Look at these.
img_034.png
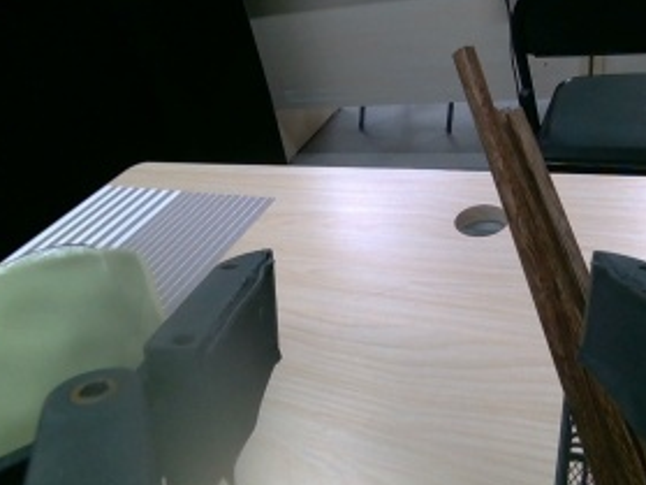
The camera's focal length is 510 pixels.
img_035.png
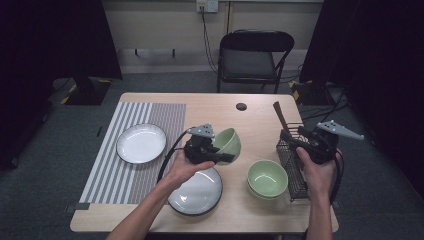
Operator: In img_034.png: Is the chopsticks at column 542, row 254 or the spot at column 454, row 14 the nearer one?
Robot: the chopsticks at column 542, row 254
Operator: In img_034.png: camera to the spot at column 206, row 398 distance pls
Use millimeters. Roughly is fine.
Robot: 72 millimeters
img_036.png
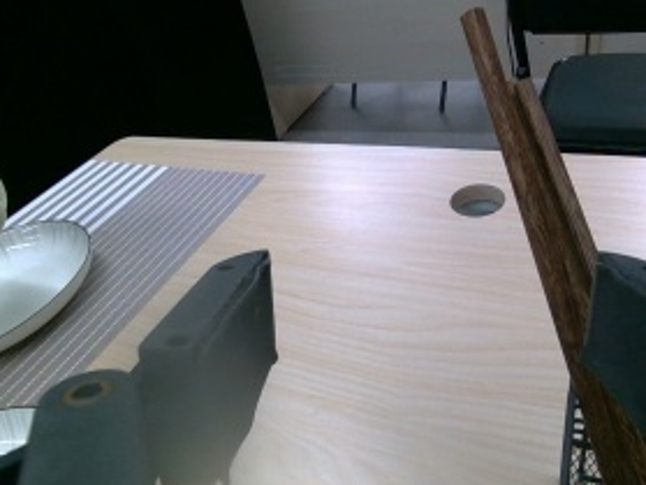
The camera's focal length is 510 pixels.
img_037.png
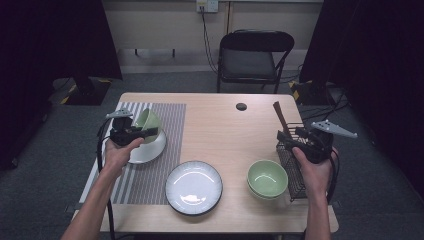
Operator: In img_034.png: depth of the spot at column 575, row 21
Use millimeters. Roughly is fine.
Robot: 772 millimeters
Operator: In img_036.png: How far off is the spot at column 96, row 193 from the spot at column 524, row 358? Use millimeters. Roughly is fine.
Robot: 543 millimeters
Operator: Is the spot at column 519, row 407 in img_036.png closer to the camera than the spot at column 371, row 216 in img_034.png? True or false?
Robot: true
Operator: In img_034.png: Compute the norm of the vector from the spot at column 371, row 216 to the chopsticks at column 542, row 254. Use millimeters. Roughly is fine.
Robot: 350 millimeters
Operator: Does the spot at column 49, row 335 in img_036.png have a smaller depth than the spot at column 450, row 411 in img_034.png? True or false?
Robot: false
